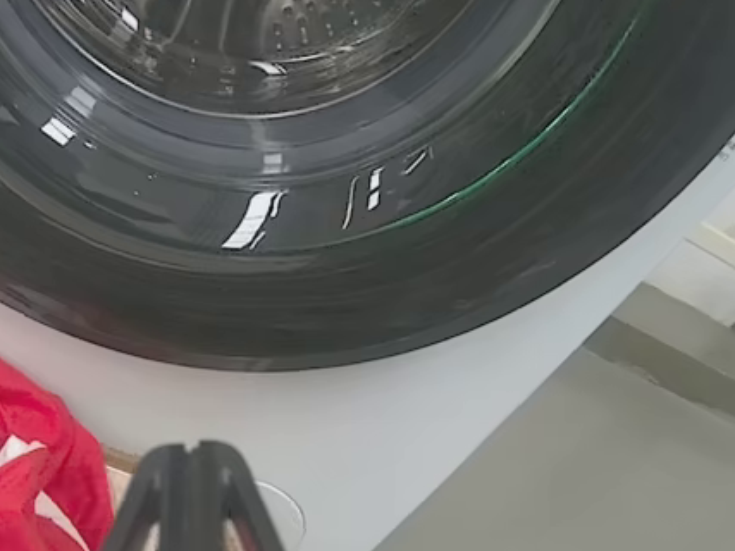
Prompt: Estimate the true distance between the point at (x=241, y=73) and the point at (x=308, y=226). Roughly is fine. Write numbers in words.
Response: Nine centimetres.

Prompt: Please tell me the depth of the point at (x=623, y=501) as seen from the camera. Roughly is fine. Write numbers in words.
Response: One hundred thirteen centimetres.

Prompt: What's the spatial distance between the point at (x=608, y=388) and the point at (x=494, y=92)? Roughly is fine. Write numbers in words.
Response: One hundred four centimetres.

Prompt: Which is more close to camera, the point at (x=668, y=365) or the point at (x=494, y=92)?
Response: The point at (x=494, y=92).

